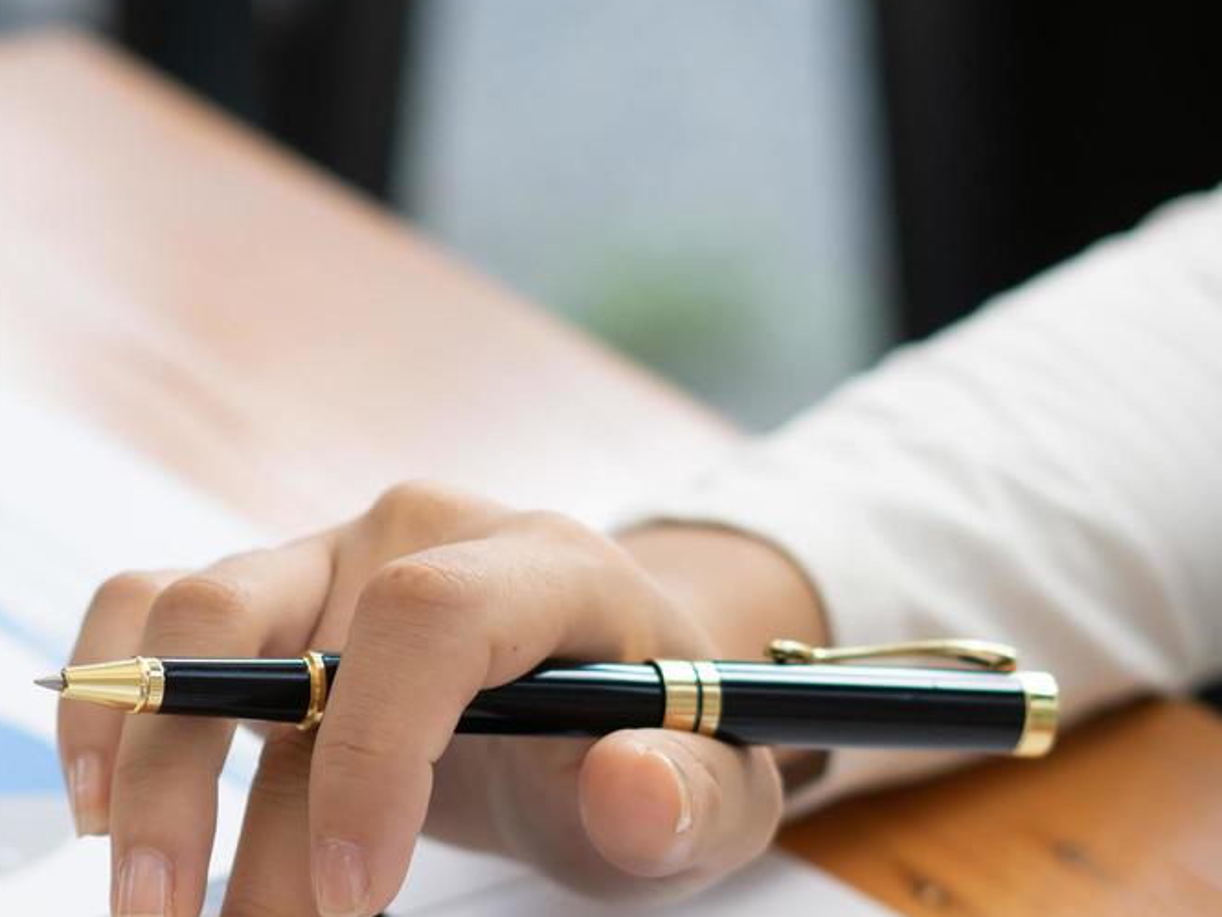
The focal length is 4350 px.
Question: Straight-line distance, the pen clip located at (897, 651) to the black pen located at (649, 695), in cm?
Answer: ~5.3 centimetres.

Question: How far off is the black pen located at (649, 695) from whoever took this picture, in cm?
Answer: ~60.1 centimetres.

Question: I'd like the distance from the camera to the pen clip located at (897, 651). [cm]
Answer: ~63.4 centimetres.

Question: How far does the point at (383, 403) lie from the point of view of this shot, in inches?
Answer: ~31.3 inches.

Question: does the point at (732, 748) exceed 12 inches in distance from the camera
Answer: Yes.

